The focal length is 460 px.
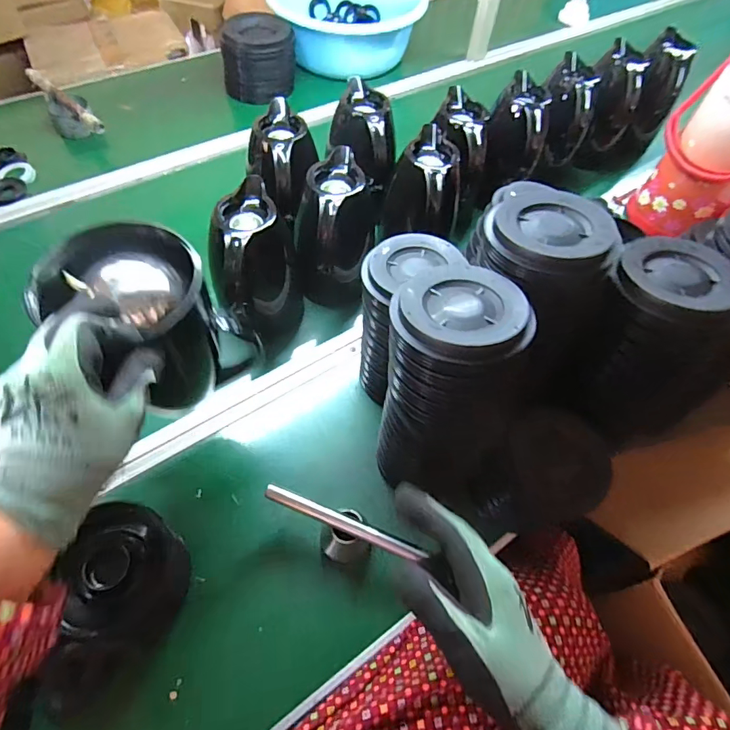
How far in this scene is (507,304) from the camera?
39.4cm

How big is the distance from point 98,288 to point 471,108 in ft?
2.150

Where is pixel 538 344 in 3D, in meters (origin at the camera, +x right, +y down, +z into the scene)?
(0.197, -0.023, 0.518)

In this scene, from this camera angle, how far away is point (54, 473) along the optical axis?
0.910 feet

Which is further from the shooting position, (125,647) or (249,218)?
(249,218)

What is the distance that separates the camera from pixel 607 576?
650 mm

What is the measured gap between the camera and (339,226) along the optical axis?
0.596 meters

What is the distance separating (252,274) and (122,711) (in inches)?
20.07

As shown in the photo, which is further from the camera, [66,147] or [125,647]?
[66,147]

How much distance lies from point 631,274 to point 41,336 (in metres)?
0.490

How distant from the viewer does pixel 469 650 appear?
282 millimetres

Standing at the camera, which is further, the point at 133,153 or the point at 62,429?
the point at 133,153

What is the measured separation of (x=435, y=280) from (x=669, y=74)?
873mm

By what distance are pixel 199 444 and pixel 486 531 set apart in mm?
395

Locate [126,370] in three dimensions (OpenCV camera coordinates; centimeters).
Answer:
(-17.1, 0.4, 32.7)

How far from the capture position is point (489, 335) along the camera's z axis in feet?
1.225

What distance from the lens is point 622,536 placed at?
2.223 ft

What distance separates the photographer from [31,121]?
926 millimetres

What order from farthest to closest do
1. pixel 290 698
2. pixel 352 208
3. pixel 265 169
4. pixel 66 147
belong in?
pixel 66 147
pixel 265 169
pixel 352 208
pixel 290 698

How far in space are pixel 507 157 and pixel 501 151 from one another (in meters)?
0.017

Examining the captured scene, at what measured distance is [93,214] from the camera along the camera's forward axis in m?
0.873

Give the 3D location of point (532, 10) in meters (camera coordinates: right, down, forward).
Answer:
(0.584, -1.237, 1.596)

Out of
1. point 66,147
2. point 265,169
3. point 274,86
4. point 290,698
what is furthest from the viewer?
point 274,86
